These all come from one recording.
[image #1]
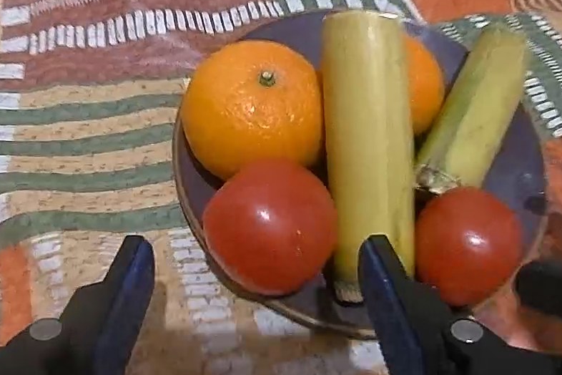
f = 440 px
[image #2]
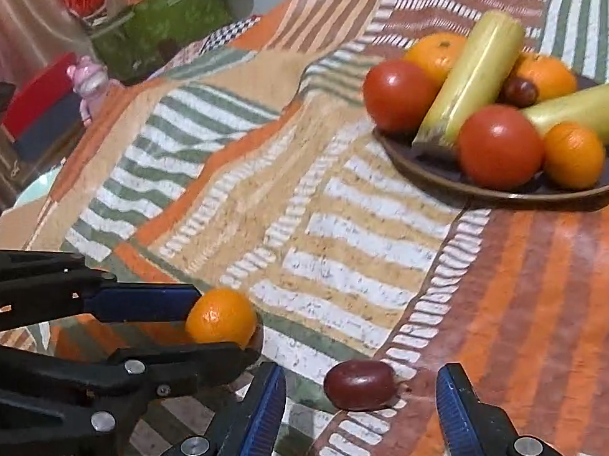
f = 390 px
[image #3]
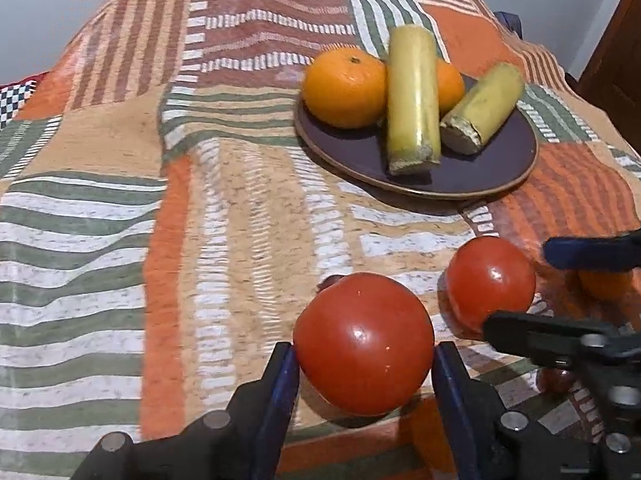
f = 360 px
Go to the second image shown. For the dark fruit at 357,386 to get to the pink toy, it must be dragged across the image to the left.
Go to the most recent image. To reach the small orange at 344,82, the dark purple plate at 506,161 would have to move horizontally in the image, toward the left.
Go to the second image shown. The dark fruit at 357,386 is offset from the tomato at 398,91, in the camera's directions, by 0.02m to the left, 0.15m down and 0.08m back.
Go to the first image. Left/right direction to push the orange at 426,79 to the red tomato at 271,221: left.
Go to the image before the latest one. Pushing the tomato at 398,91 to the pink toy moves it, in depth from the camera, farther
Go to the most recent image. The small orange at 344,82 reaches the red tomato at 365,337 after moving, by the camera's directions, 0.01m to the right, 0.14m down and 0.12m back.
